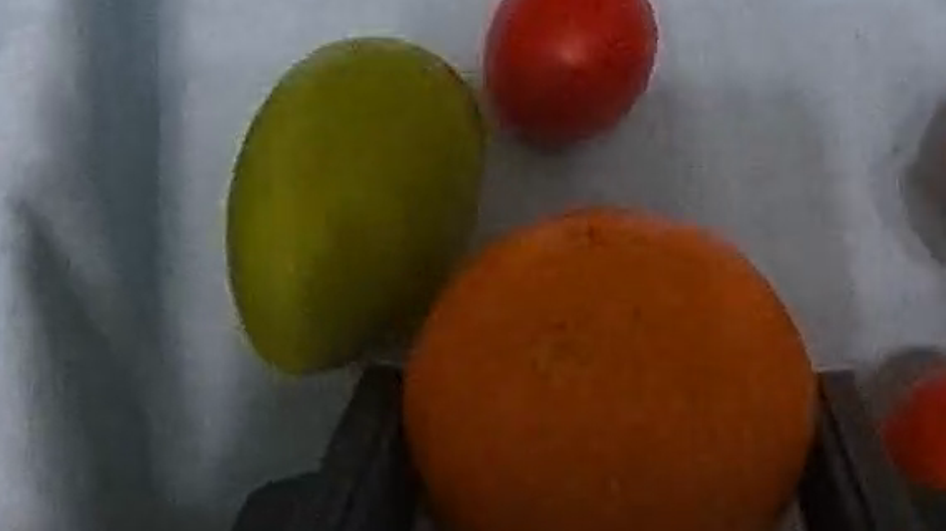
**Question:** If the yellow-green fruit at x=354, y=185 were spun around to face directly toward the dark red tomato at x=566, y=72, which side of the picture would it be facing, left or right?
A: right
B: left
**Answer:** A

**Question:** Which side of the yellow-green fruit at x=354, y=185 is the dark red tomato at x=566, y=72 on, left or right?
A: left
B: right
**Answer:** B

**Question:** Looking from the bottom of the picture upward, is the yellow-green fruit at x=354, y=185 seen earlier than the dark red tomato at x=566, y=72?
A: yes
B: no
**Answer:** A

**Question:** With image rows numbered from the top starting at zero, is the row number of the yellow-green fruit at x=354, y=185 larger than that of the dark red tomato at x=566, y=72?
A: yes
B: no
**Answer:** A

